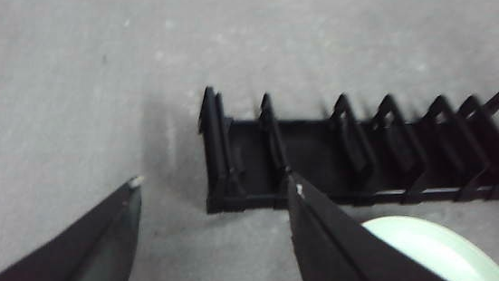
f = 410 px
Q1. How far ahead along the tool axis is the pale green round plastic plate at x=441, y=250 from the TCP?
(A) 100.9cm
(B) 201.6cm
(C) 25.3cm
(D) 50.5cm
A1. C

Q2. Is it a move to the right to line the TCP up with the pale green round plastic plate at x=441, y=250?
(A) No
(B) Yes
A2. B

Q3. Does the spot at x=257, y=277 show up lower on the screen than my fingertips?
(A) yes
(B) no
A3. A

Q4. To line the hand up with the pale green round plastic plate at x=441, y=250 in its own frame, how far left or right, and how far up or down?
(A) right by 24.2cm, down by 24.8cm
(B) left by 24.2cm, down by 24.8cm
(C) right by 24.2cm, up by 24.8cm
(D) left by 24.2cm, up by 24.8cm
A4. A

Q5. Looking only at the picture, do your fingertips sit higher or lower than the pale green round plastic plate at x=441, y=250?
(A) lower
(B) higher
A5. B

